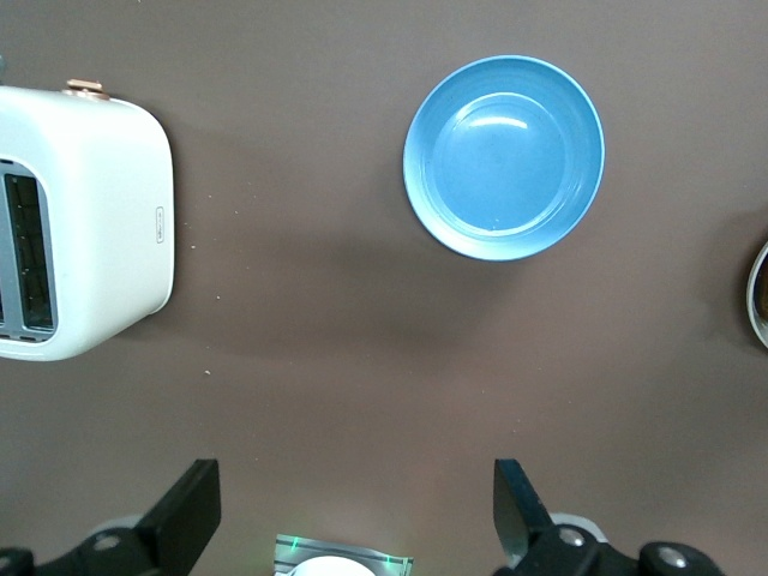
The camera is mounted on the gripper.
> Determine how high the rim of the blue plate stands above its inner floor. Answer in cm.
2.2
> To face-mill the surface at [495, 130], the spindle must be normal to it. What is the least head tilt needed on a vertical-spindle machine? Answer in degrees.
1
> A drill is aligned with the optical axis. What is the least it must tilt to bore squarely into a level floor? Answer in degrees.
17
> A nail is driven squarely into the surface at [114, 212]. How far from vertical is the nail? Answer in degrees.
89
